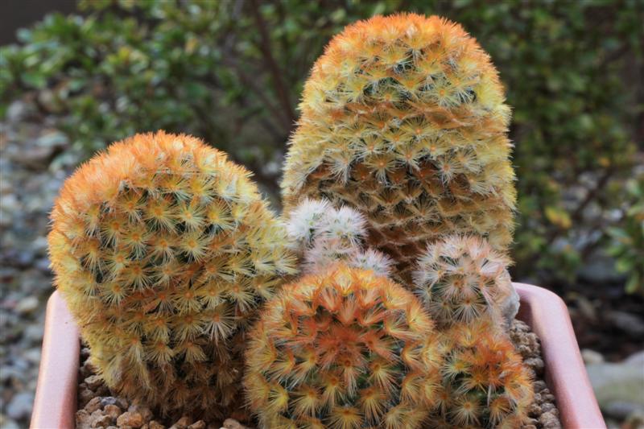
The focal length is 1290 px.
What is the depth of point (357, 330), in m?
0.269
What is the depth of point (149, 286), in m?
0.280
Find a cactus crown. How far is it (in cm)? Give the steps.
Location: (165, 267)
Edges: (146, 134), (187, 410)
Apparent size = sqrt((187 - 146)^2 + (410 - 134)^2) = 279 px
Physical size ≈ 6.1 cm
Depth = focal length * physical size / apparent size = 1290 * 6.1 / 279 = 28.2 cm
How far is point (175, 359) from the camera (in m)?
0.289
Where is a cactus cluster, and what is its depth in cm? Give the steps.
Location: (347, 235)
Edges: (77, 319), (512, 191)
Apparent size = sqrt((512 - 77)^2 + (319 - 191)^2) = 453 px
Physical size ≈ 10.2 cm
Depth = focal length * physical size / apparent size = 1290 * 10.2 / 453 = 29.0 cm
